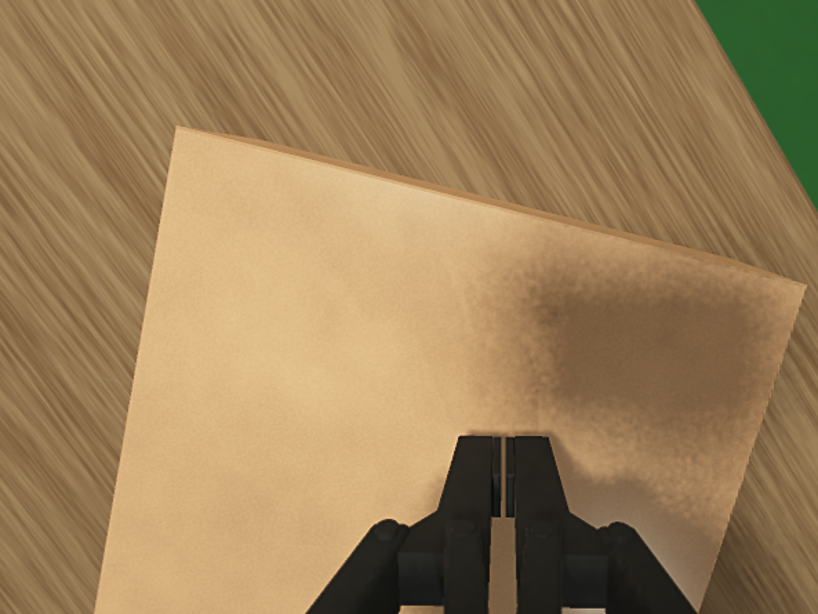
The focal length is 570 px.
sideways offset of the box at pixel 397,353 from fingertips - Left by 30 millimeters
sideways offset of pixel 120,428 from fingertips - Left by 155 millimeters
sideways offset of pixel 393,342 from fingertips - Left by 32 millimeters
